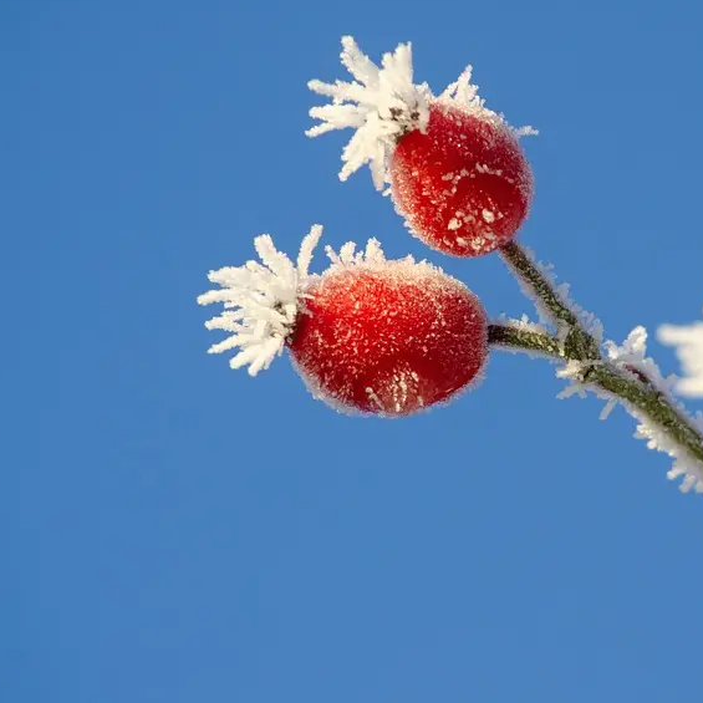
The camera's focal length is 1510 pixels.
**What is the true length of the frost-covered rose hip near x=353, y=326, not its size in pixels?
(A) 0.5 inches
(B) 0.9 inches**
(B)

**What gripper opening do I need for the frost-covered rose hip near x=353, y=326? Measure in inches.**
0.5 inches

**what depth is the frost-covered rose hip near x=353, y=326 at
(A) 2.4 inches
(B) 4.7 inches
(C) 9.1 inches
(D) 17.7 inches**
(B)

